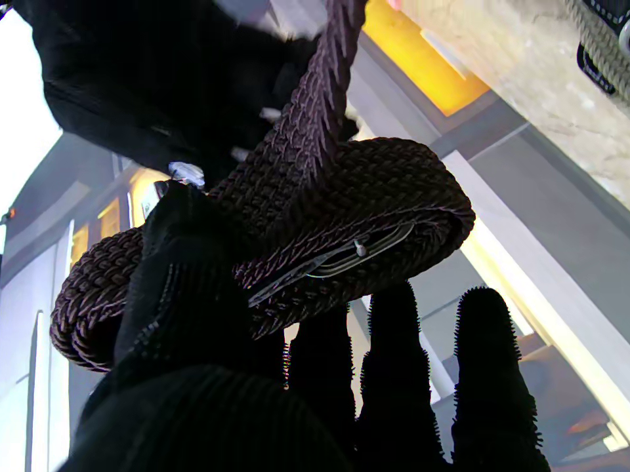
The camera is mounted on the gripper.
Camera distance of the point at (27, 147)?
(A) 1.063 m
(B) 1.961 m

A

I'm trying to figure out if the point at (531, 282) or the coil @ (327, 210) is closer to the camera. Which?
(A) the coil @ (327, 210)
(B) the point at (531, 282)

A

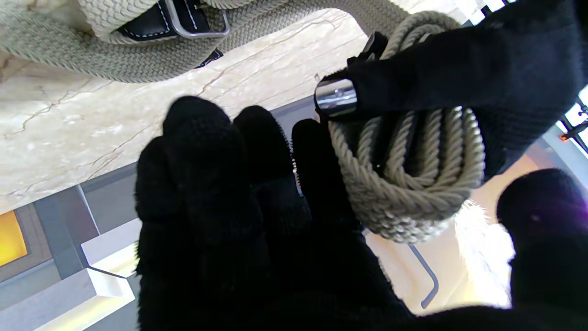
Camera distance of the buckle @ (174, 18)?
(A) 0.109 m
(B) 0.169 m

B

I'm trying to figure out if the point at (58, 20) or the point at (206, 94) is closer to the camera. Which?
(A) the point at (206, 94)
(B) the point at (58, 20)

B

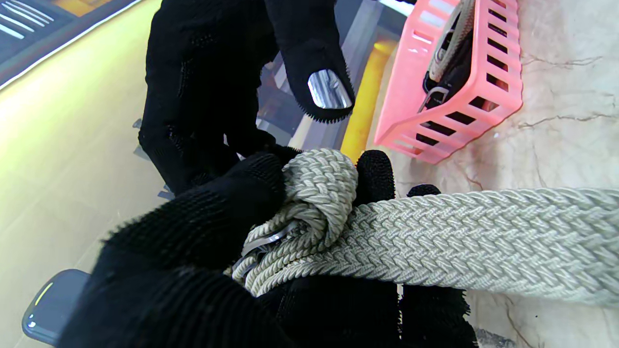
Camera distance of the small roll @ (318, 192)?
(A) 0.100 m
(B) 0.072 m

A

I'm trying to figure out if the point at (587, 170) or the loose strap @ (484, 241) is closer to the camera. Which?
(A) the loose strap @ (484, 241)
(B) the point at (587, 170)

A

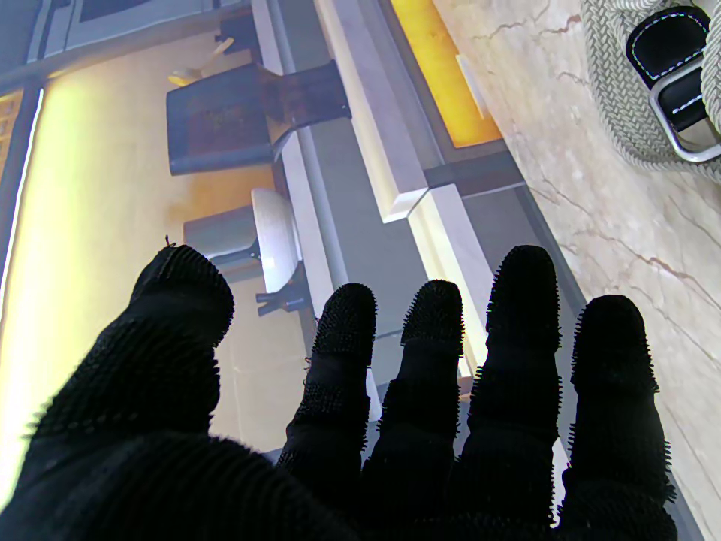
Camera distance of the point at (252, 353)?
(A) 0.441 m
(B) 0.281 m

A

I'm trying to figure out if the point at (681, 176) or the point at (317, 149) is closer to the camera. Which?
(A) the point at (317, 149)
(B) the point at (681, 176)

B

